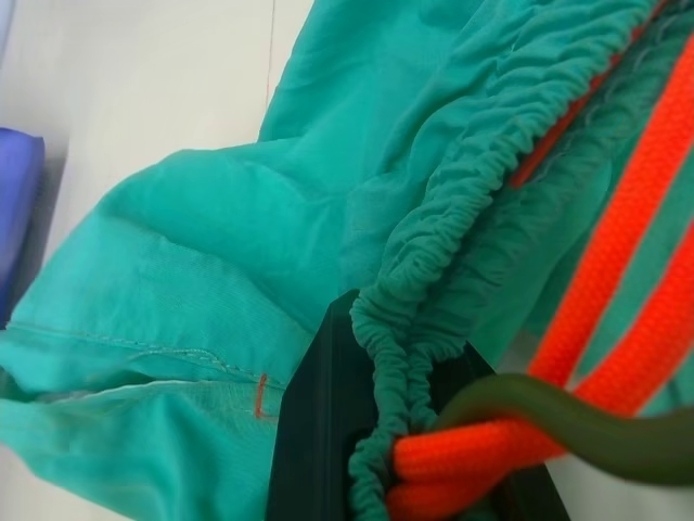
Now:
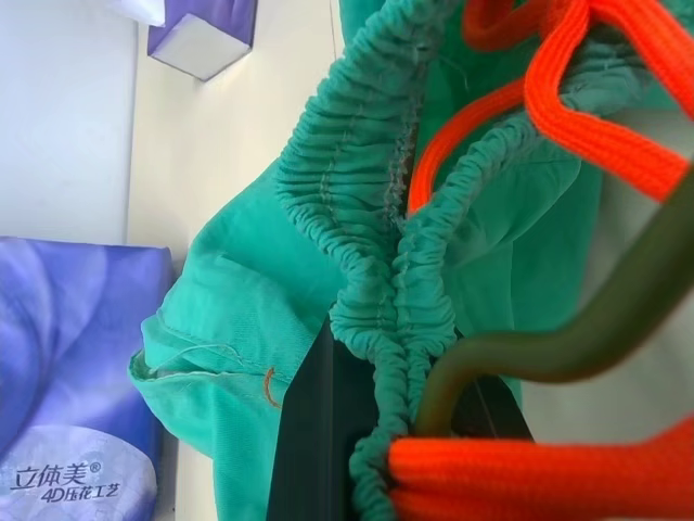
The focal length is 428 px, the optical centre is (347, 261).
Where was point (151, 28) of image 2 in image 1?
out of view
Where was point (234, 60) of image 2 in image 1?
out of view
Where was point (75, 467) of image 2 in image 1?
out of view
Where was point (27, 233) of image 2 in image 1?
out of view
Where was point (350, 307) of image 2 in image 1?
moved
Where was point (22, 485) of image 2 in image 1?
out of view
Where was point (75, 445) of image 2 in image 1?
out of view
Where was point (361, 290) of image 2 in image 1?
moved
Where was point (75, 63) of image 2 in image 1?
out of view
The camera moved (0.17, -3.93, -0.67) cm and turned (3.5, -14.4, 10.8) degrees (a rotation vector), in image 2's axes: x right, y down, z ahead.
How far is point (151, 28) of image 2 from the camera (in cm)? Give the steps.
Same point in image 1: out of view, so can't triangulate
Depth by eye ≈ 37.2 cm
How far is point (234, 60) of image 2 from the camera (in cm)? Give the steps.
Same point in image 1: out of view, so can't triangulate
Depth by eye ≈ 38.9 cm
